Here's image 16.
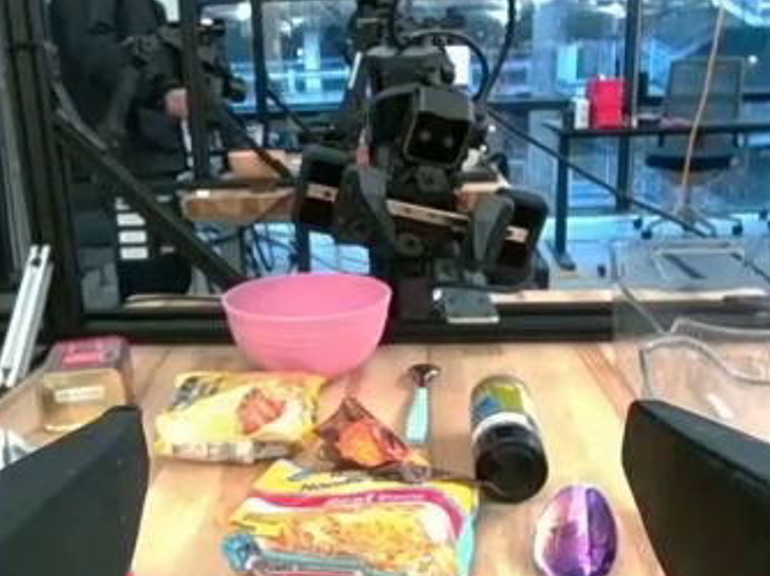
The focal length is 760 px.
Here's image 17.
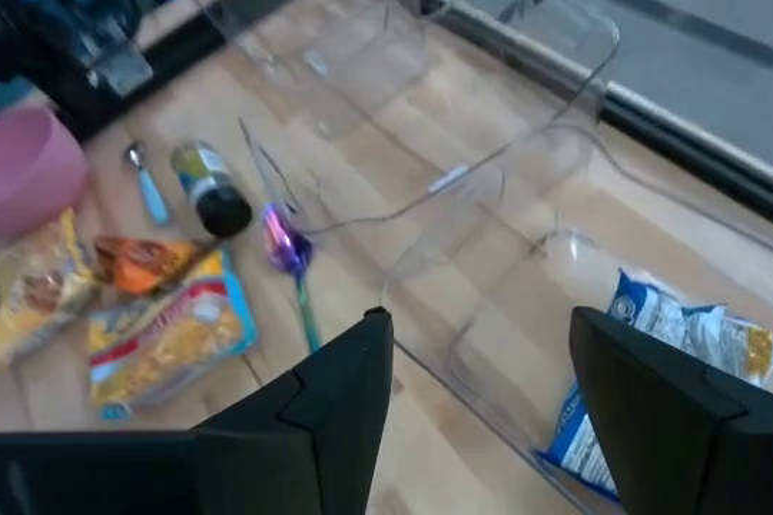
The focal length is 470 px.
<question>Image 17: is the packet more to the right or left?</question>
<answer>right</answer>
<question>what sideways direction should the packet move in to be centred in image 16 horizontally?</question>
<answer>right</answer>
